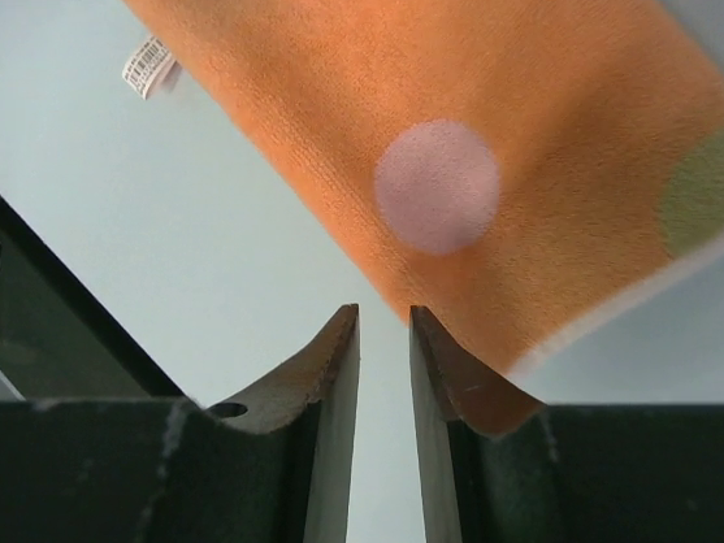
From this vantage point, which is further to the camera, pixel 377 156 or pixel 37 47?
pixel 37 47

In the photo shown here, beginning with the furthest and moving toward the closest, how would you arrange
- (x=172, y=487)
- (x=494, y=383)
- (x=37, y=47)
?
(x=37, y=47) → (x=494, y=383) → (x=172, y=487)

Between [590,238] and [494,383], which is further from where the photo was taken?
[590,238]

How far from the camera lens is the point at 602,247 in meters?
0.146

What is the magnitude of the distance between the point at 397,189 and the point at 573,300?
0.218ft

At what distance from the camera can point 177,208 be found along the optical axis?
0.252 metres

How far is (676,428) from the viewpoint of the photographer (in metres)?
0.031

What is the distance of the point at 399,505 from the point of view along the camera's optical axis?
0.233m

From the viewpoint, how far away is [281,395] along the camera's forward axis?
8.7 cm

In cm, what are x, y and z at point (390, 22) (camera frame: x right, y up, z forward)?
(0.9, 7.8, 15.9)

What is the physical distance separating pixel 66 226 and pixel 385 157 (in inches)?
8.73

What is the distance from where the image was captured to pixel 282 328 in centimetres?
23.9

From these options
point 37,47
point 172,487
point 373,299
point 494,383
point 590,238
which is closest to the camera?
point 172,487

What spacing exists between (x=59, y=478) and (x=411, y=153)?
143mm

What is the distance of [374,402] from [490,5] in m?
0.158

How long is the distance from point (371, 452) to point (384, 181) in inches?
5.05

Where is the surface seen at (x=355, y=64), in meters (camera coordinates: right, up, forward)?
(-0.002, 0.068, 0.168)

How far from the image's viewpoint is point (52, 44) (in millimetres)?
263

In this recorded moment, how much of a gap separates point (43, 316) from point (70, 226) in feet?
0.262

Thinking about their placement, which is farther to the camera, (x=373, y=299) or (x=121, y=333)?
(x=121, y=333)

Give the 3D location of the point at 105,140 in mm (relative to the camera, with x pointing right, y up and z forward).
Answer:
(-130, 67, 265)

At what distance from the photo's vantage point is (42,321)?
0.342 m

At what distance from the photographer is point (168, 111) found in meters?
0.237
